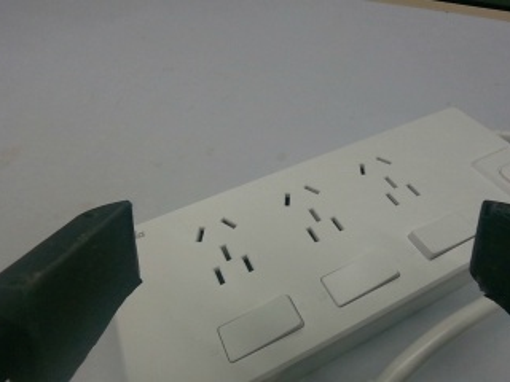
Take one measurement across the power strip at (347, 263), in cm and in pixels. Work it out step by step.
Actual span ≈ 8.8 cm
Opposite edges: (309, 162), (373, 331)
Span in pixels = sqrt((373 - 309)^2 + (331 - 162)^2) = 181 px
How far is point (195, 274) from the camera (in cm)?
14.6
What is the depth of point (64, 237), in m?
0.071
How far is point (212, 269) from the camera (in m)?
0.147
